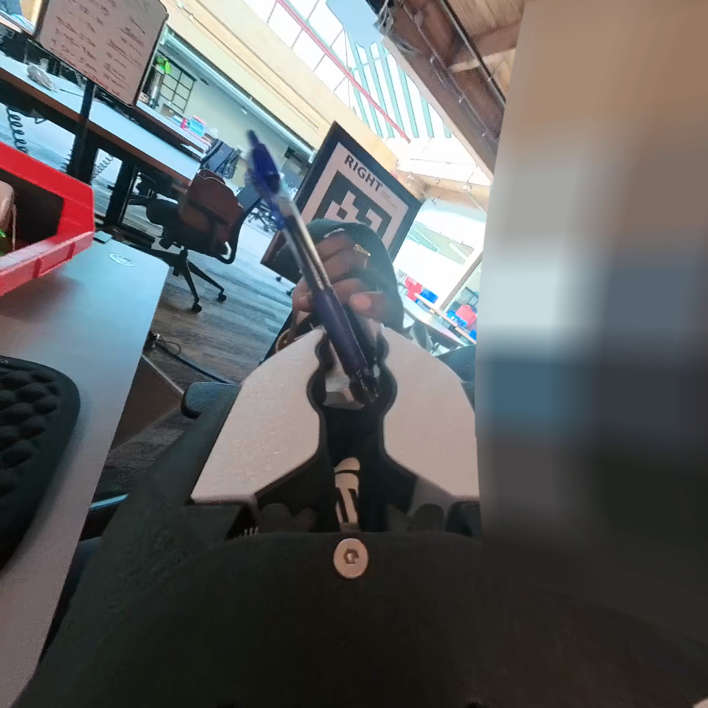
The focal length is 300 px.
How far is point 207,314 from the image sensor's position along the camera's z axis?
2051mm

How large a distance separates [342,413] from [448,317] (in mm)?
4787

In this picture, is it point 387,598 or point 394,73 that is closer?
point 387,598

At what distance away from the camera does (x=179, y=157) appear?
1.820 meters

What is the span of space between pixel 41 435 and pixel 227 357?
1656mm

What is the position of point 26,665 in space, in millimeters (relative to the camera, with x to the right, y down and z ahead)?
(-150, 143, 136)

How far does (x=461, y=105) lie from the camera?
3.907 m

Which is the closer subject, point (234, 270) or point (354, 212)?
point (354, 212)

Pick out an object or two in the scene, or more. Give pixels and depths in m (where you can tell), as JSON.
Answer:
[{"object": "red bin", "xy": [46, 229]}, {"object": "framed marker board", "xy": [356, 199], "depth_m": 0.612}, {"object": "office chair", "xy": [199, 222], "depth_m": 1.798}, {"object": "pen", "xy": [306, 253], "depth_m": 0.110}, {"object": "grey table", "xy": [76, 325], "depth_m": 0.320}]

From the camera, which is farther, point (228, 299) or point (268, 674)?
point (228, 299)

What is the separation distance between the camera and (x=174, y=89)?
15.312 feet

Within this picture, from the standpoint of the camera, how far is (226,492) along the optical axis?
0.063m

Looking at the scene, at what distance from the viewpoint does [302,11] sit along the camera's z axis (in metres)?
4.489

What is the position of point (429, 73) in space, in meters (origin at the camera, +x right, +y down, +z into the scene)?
(0.911, -3.374, 3.570)

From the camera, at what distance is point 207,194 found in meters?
1.730

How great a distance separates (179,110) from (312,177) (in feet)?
20.087

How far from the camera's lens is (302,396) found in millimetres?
89

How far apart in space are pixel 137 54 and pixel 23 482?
4.740 feet
